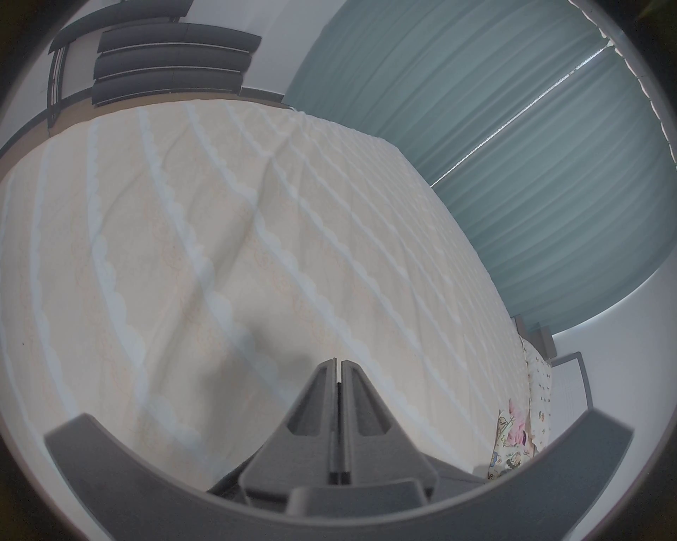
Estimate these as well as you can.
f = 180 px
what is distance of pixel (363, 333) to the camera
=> Around 19.2cm
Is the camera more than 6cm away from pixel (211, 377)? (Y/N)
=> Y
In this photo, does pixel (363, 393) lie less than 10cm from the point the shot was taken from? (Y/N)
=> Y
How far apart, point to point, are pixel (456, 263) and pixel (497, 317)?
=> Around 40.5cm
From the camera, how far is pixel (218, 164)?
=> Around 18.3cm
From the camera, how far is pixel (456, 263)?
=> Around 51.5cm
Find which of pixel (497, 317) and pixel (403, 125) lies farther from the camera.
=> Pixel (403, 125)
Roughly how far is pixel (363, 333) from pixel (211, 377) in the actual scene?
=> Around 14.7cm
